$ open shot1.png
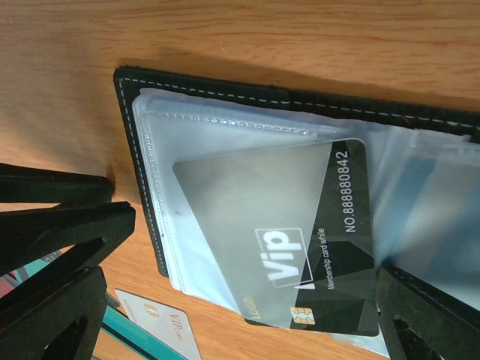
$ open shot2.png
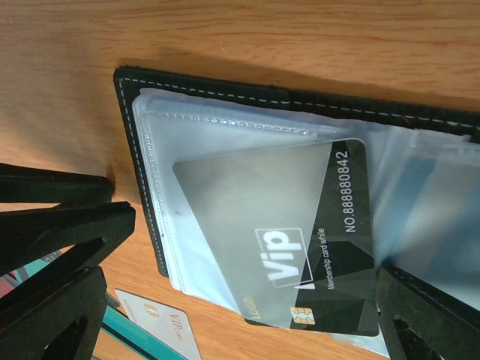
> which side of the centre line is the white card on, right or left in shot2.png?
left
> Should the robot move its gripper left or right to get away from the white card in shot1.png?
right
